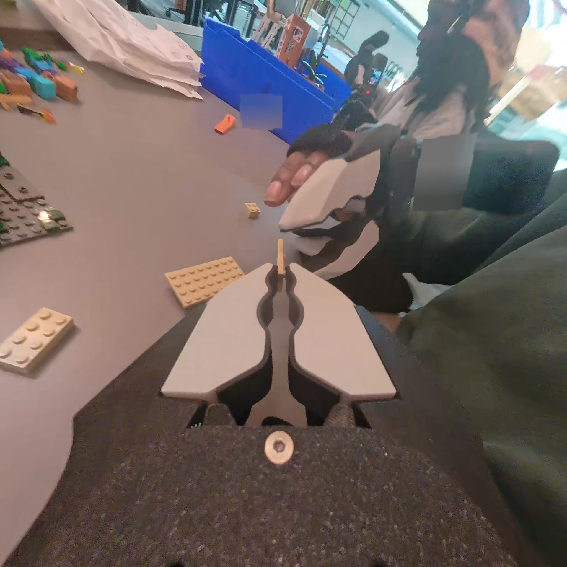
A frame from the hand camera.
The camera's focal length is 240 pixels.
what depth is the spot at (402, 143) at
Approx. 17.4 centimeters.
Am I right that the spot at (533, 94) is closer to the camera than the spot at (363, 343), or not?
No.
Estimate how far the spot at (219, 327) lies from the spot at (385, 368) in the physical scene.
Approx. 5.5 centimeters.
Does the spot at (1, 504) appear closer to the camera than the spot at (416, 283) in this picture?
Yes.
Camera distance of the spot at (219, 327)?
Approx. 8.3 centimeters.
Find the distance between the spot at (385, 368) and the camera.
Approx. 7.1 centimeters.
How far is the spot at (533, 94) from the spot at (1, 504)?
Approx. 650.5 centimeters.
